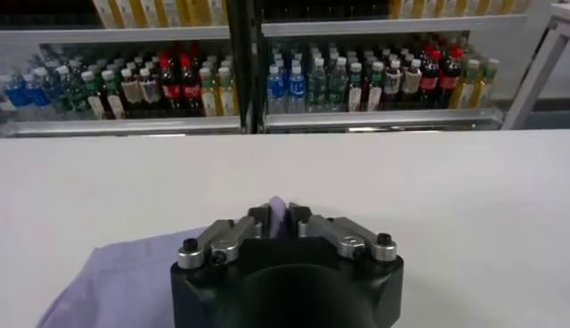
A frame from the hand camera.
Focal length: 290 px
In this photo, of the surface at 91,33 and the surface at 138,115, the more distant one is the surface at 138,115.
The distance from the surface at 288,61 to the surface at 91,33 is sixty-seven centimetres.
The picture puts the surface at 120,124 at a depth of one hundred eight centimetres.
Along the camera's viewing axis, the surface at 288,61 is one hundred fifteen centimetres out.
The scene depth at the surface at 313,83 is one hundred ten centimetres.
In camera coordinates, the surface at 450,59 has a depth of one hundred five centimetres.
